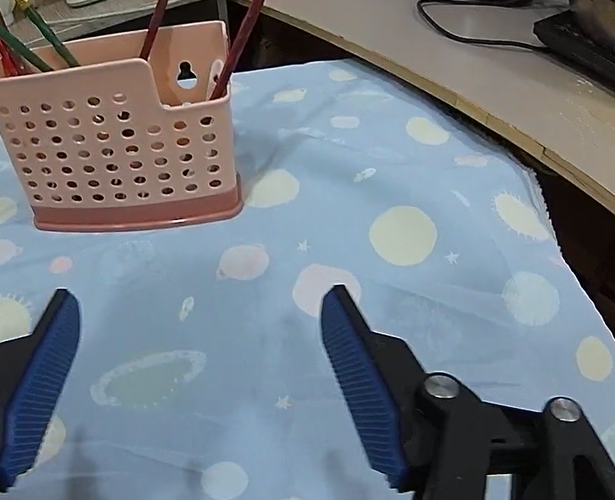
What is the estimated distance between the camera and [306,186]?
39.1 cm

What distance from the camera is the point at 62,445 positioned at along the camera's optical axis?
225 mm

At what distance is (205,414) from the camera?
0.823 feet

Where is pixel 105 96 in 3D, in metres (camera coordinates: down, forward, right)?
(-0.101, 0.269, -0.132)

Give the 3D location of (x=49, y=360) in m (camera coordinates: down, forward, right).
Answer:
(0.025, 0.083, -0.052)

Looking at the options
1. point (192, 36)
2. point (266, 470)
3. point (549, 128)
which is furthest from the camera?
point (549, 128)

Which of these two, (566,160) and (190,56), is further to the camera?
(566,160)

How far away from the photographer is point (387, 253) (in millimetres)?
340

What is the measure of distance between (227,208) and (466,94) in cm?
28.6

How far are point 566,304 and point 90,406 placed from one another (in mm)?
336

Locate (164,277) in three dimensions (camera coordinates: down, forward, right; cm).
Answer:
(2.1, 32.0, -10.2)

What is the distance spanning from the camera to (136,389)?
0.259 meters

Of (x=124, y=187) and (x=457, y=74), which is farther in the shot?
(x=457, y=74)

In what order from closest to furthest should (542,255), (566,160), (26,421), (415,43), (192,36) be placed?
(26,421) → (192,36) → (542,255) → (566,160) → (415,43)

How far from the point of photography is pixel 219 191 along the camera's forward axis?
1.154 ft

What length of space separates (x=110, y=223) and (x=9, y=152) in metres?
0.102

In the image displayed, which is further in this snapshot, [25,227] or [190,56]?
[25,227]

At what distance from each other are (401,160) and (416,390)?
354mm

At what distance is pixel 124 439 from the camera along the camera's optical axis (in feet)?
0.771

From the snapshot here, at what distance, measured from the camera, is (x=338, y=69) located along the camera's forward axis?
22.22 inches

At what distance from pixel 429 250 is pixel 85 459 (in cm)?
27.3

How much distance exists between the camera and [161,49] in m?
0.310

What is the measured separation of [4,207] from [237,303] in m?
0.254
